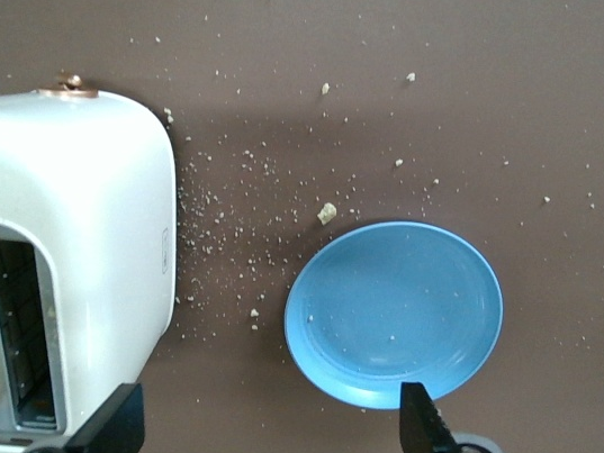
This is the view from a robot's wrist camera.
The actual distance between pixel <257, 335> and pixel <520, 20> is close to 35.3 centimeters.
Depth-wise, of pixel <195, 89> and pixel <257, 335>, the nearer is pixel <195, 89>.
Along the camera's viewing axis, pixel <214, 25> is 33.2 centimeters out.
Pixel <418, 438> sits 12.2 centimeters from the camera.
